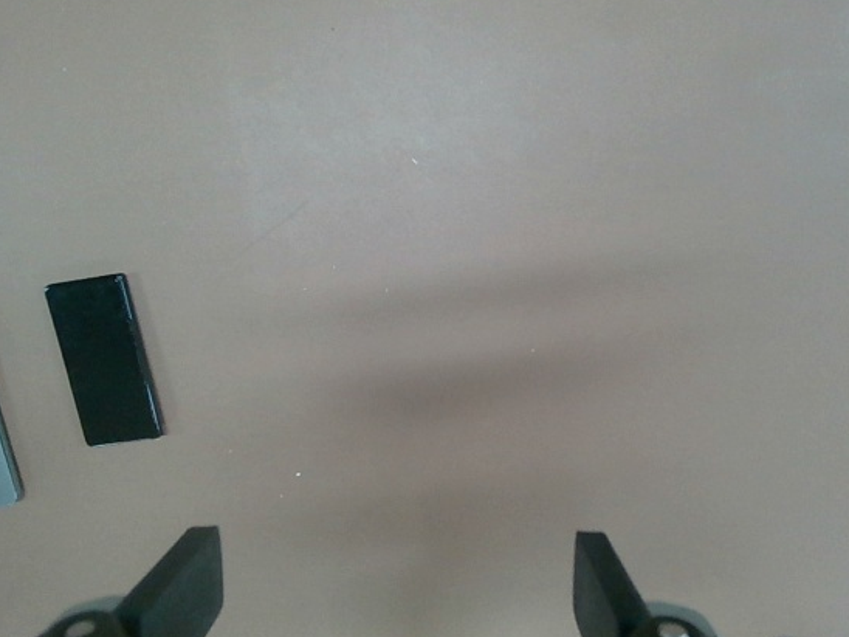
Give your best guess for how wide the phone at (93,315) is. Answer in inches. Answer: That'd be about 3.0 inches.
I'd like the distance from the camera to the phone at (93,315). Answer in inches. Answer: Looks like 21.5 inches.
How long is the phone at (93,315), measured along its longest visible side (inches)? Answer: Approximately 6.2 inches.
